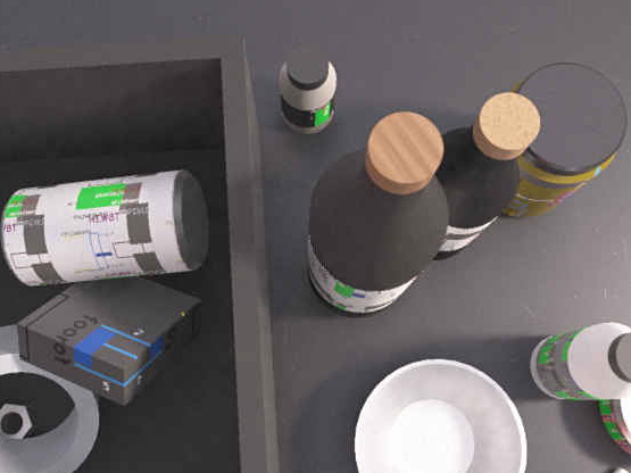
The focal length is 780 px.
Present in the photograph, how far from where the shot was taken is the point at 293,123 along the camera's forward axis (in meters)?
0.61

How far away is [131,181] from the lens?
1.634ft

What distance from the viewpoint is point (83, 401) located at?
516mm

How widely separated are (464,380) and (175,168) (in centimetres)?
27.4

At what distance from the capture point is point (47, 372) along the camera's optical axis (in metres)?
0.50

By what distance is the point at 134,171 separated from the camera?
61.8 cm

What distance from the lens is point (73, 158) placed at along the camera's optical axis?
62.0 cm

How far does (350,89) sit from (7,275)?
0.31m

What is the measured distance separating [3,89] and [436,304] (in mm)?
343

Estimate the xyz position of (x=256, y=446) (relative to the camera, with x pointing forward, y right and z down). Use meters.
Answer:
(0.416, -0.031, 0.111)

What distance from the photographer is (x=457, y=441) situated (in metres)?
0.58

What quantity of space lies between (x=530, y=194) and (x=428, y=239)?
0.18 metres

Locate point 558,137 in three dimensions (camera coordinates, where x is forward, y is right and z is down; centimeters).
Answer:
(50.2, 15.6, -6.4)

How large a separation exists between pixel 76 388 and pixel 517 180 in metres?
0.31

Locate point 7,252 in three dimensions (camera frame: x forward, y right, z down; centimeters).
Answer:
(49.6, -19.7, 1.1)

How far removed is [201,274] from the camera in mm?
602

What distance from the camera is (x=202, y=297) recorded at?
59.9 cm
